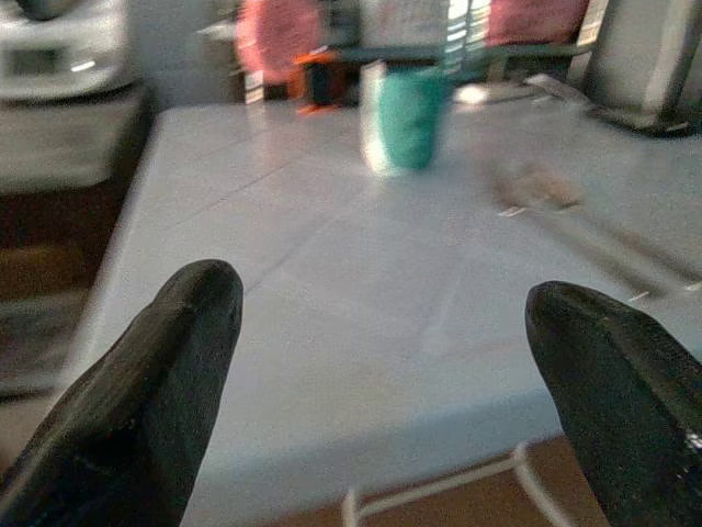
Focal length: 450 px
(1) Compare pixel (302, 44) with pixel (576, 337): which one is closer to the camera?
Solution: pixel (576, 337)
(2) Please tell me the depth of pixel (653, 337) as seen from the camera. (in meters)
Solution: 0.071 meters
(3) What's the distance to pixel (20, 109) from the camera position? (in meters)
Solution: 0.757 meters
